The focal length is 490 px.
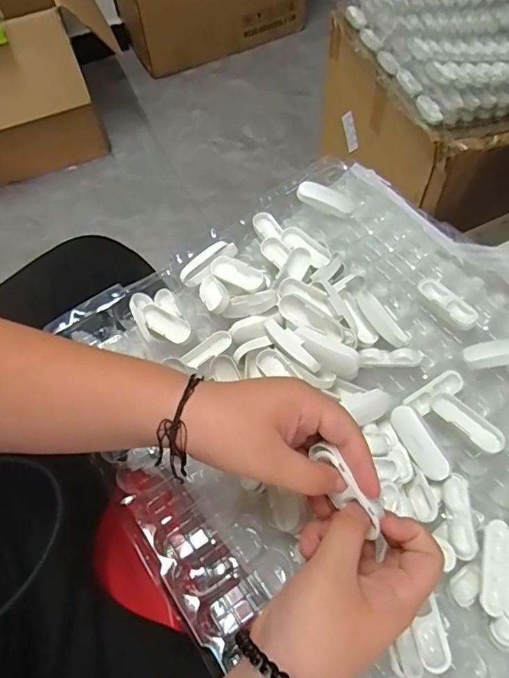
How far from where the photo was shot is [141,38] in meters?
1.785

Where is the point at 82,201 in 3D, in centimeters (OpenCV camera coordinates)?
(-51.6, -41.2, 145.7)

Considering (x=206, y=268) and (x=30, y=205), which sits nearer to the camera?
(x=206, y=268)

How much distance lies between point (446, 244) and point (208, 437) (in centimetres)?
35.7

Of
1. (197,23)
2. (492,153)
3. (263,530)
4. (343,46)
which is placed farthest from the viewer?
(197,23)

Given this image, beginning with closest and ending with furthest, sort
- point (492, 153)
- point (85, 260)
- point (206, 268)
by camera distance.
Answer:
point (206, 268) → point (85, 260) → point (492, 153)

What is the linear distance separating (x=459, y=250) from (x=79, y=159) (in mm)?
1423

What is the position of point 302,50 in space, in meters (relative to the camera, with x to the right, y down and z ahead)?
(0.178, -1.065, 1.791)

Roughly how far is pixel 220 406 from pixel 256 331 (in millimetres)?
166

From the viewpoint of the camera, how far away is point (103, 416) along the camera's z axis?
0.295 meters

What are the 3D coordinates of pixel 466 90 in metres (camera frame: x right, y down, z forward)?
(0.337, -0.394, 0.770)

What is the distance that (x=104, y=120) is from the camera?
65.96 inches

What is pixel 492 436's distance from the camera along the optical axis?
16.08 inches

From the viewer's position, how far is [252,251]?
1.777 feet

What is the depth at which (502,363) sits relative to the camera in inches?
17.09

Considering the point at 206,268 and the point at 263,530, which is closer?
the point at 263,530

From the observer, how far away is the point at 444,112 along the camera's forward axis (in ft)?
2.537

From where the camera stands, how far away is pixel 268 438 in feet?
0.973

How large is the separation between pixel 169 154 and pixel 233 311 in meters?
1.259

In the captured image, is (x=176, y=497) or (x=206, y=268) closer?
(x=176, y=497)

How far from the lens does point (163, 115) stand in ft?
5.530

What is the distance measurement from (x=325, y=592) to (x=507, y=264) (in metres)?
0.378

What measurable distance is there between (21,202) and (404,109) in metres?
1.201
